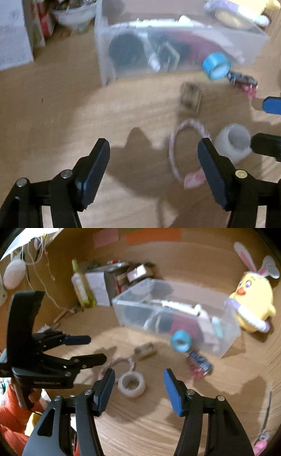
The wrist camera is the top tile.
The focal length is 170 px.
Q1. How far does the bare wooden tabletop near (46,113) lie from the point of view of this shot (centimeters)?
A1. Approx. 17.4 centimeters.

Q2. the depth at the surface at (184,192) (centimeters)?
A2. Approx. 13.6 centimeters.

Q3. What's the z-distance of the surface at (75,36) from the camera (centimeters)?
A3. Approx. 26.7 centimeters.

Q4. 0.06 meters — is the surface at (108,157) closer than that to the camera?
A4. No.

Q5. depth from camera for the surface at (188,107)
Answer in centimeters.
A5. Approx. 17.7 centimeters.

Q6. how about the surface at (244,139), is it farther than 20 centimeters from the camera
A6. No.

